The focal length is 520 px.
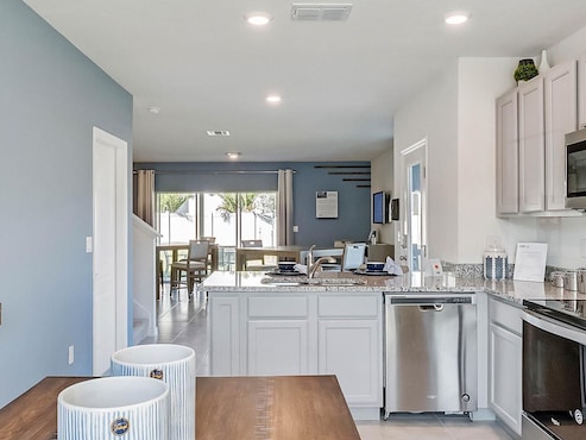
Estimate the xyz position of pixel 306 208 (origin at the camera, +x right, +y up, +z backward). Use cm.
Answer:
(26, 23, -1072)

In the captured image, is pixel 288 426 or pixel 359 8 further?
pixel 359 8

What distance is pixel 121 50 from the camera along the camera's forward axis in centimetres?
374

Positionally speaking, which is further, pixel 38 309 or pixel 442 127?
pixel 442 127

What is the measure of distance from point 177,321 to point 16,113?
14.1ft

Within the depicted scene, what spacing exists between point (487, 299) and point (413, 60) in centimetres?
187

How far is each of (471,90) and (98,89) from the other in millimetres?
2893

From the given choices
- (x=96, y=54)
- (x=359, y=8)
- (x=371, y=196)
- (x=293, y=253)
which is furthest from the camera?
(x=371, y=196)

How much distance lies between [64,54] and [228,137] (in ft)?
13.9

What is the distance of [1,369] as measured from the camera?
2.66 metres

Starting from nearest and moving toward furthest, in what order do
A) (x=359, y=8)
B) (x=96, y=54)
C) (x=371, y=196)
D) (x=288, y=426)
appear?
1. (x=288, y=426)
2. (x=359, y=8)
3. (x=96, y=54)
4. (x=371, y=196)

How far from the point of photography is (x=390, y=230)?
860cm

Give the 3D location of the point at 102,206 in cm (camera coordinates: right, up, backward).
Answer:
(-167, 12, -453)

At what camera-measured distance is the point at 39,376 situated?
3.07 meters

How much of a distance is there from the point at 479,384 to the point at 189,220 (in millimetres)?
8202

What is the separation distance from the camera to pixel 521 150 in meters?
3.53

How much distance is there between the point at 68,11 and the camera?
10.0 ft

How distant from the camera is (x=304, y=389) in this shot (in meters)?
1.35

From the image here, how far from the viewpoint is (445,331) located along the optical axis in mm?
3441

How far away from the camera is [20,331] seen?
9.39ft

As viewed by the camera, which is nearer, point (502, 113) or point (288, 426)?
point (288, 426)

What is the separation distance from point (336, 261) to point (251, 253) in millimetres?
1501

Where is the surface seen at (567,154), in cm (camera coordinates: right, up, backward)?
(149, 36, -290)
